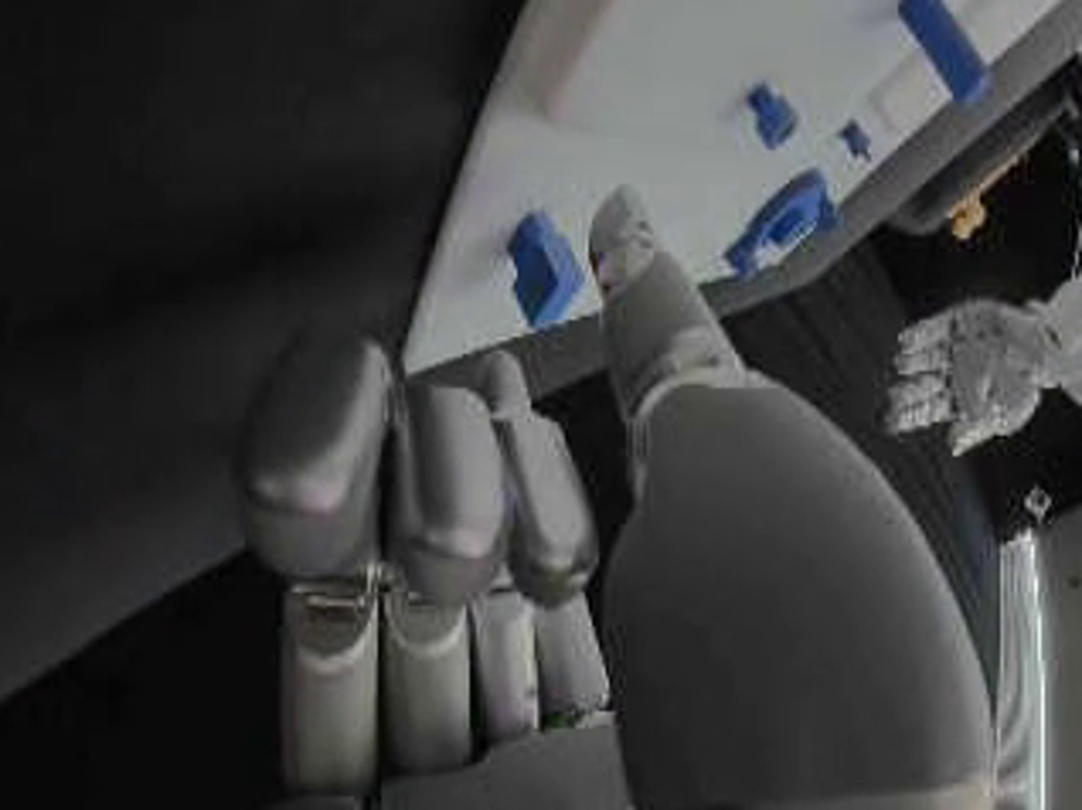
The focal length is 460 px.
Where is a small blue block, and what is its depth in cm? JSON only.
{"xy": [549, 277], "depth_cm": 13.5}
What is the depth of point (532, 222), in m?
0.139
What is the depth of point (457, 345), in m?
0.186
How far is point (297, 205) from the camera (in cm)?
8.6
